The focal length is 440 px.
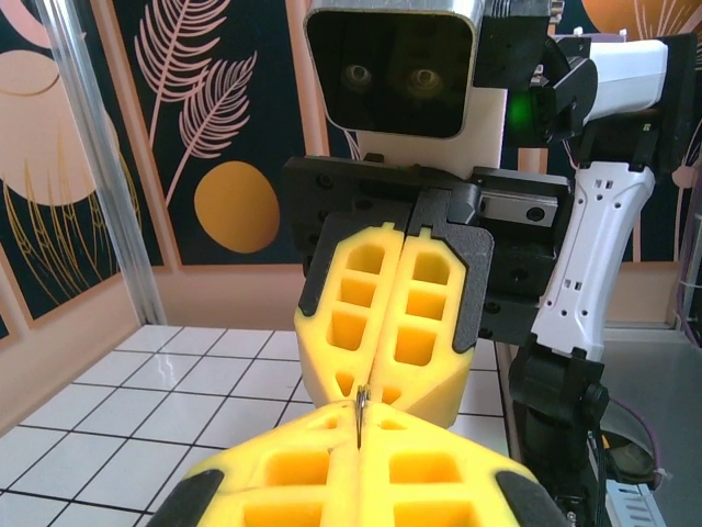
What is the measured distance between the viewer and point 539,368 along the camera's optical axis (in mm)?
430

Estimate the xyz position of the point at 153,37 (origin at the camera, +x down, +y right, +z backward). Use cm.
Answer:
(-39.4, -33.8, -74.2)

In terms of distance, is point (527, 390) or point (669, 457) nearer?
point (527, 390)

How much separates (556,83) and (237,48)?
2.052 feet

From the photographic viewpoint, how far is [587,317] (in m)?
0.415

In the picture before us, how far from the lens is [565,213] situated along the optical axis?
153 mm

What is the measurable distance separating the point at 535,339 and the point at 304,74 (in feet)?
1.771

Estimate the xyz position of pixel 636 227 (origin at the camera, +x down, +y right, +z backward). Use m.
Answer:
(-0.060, 0.453, -0.676)

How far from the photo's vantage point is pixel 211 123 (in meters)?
0.778

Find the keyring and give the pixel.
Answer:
(360,404)

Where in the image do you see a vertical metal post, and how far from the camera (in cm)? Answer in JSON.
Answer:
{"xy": [104, 176], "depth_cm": 84.0}

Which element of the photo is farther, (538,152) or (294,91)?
(294,91)

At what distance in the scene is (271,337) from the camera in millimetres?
809

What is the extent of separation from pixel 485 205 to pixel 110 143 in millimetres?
866

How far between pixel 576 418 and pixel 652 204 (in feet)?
1.380

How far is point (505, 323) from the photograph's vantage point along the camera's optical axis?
0.561 ft

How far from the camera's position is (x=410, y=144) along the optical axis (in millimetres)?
157

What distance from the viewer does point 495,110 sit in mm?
132

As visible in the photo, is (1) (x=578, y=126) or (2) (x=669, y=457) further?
(2) (x=669, y=457)
